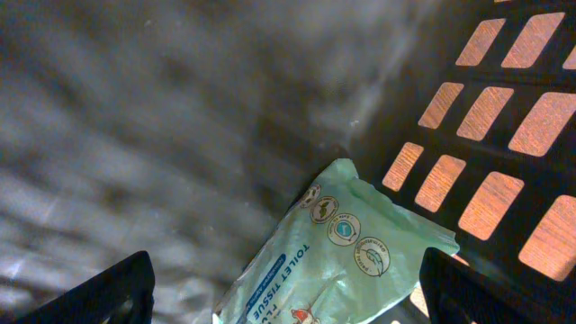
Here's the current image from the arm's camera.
Quick one: depth of the spot at <151, 211>?
(A) 0.034 m
(B) 0.070 m
(C) 0.143 m
(D) 0.016 m

C

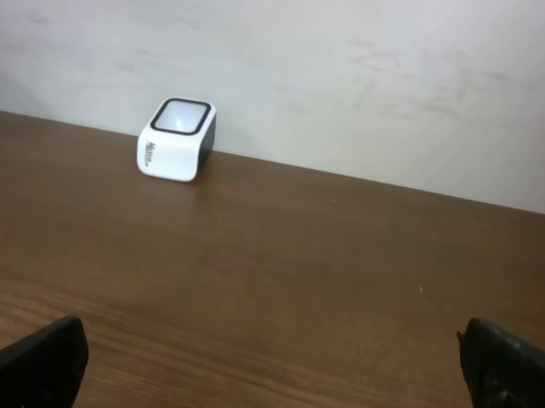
Quick one: depth of the spot at <401, 178>?
(A) 0.614 m
(B) 0.868 m

A

